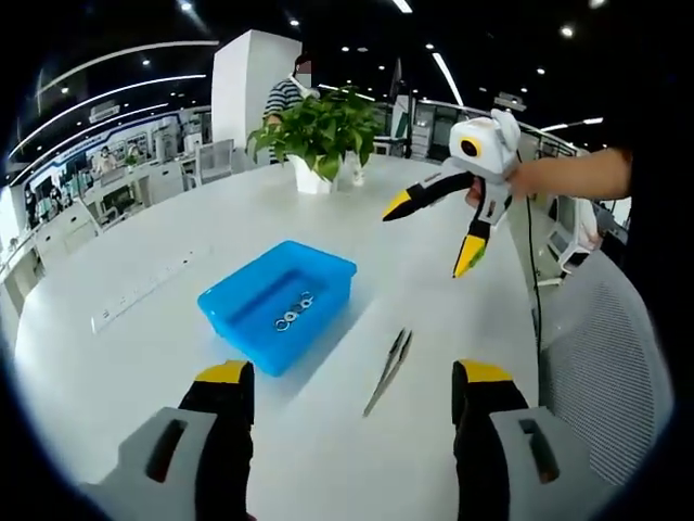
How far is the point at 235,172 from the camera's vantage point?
226.3cm

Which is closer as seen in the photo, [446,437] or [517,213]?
[446,437]

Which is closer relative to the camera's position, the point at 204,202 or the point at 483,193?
the point at 483,193

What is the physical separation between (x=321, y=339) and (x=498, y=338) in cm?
23.5

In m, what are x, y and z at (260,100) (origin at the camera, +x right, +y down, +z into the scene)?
(-1.242, -2.196, 2.386)

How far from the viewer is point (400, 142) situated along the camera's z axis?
174.3 cm

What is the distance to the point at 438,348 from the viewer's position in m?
0.245

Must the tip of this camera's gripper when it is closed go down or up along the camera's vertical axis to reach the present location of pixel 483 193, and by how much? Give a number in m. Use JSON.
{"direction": "up", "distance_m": 0.141}

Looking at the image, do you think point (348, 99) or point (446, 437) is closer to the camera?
point (446, 437)

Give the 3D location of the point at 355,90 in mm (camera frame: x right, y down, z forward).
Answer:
(10, -495, 532)

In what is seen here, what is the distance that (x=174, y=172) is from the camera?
1731 mm

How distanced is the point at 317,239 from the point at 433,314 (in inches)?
10.41

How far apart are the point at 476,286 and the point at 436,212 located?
345 millimetres

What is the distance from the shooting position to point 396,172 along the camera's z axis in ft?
3.651

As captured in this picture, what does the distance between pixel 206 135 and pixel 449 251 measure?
585.5cm

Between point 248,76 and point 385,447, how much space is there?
3.486 metres

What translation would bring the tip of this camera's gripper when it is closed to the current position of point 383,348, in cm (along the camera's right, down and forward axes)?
(3.2, 4.1, 12.9)

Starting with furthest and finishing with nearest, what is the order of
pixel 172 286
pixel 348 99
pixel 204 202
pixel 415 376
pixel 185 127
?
pixel 185 127 → pixel 204 202 → pixel 348 99 → pixel 172 286 → pixel 415 376

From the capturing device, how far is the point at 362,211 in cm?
59.6

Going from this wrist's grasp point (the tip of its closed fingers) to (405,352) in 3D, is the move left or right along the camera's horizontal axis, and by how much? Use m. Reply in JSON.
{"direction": "right", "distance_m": 0.057}

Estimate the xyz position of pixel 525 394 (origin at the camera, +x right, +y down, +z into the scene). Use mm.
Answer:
(204, 157, 176)

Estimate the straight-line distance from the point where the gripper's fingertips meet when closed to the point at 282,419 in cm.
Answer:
12.0

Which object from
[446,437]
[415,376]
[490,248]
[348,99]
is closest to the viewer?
[446,437]

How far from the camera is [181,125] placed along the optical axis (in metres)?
3.556

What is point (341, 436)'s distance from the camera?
158 millimetres

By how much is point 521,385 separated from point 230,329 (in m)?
0.331

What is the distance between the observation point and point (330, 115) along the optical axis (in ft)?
1.641
